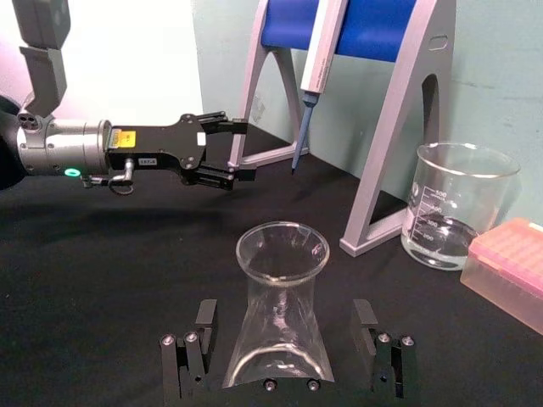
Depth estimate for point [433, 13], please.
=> 29 centimeters
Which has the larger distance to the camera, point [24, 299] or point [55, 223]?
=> point [55, 223]
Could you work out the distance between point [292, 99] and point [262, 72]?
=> 18 centimeters
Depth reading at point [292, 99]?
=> 59 centimeters
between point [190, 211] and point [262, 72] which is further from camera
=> point [262, 72]
